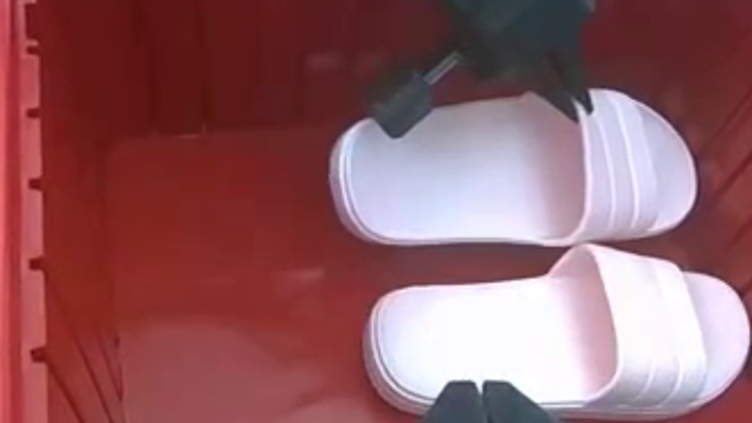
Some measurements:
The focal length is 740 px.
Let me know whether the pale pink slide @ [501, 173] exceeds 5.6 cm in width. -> yes
